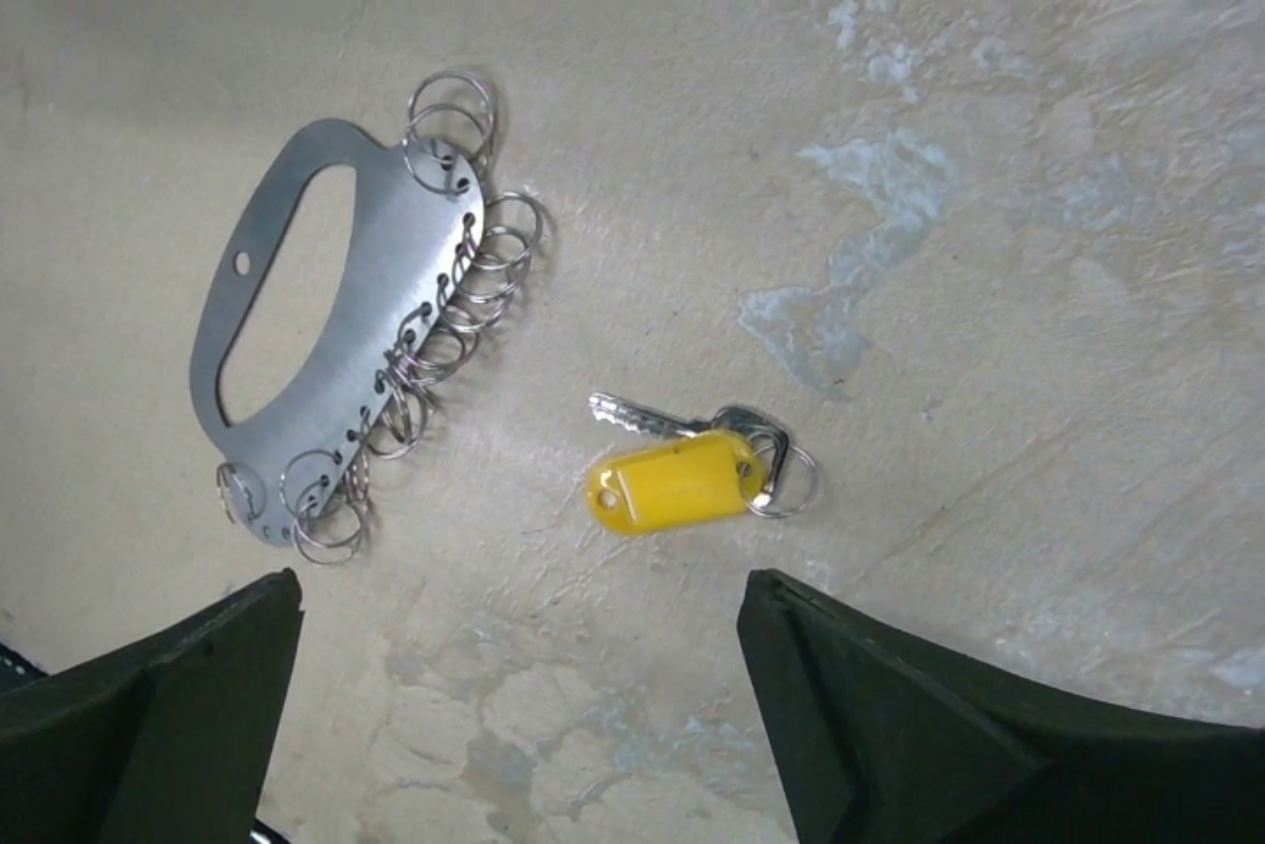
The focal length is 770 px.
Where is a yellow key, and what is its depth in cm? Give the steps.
Position in the image: (661, 487)
Edges: (590, 502), (761, 464)
Size in pixels = √((761 − 590)² + (502 − 464)²) = 175 px
True size ≈ 4.7 cm
Depth = focal length × true size ÷ size in pixels = 770 × 4.7 ÷ 175 = 20.7 cm
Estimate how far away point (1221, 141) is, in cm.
14.2
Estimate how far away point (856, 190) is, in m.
0.171
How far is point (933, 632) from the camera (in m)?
0.181
